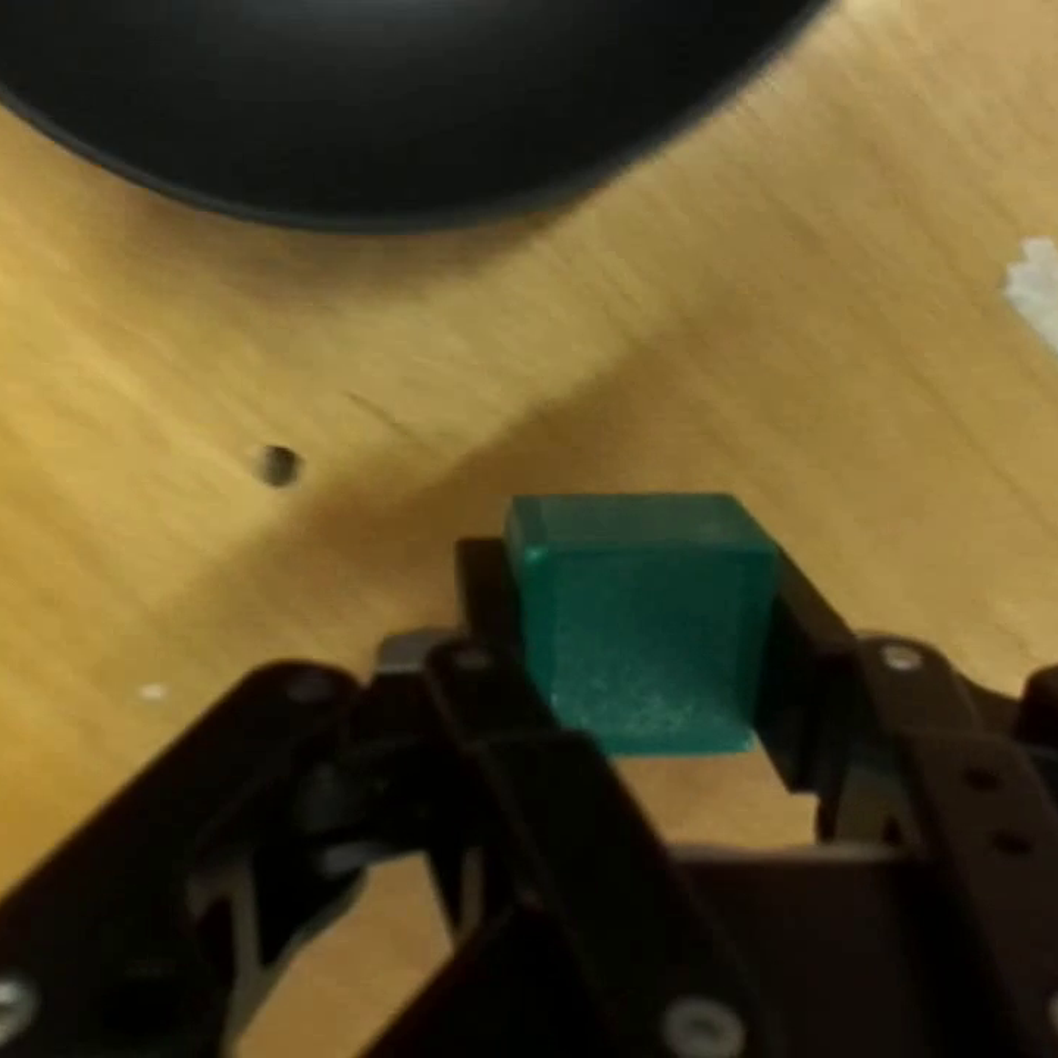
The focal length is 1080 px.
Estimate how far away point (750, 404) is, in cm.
23.1
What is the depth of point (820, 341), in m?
0.226
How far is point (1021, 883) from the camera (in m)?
0.084
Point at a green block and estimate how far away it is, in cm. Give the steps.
Location: (651, 634)
Endpoints: (642, 495), (646, 756)
Span in pixels = sqrt((646 - 642)**2 + (756 - 495)**2) = 261 px
Real span ~ 3.9 cm
Depth = focal length * real span / span in pixels = 1080 * 3.9 / 261 = 16.1 cm
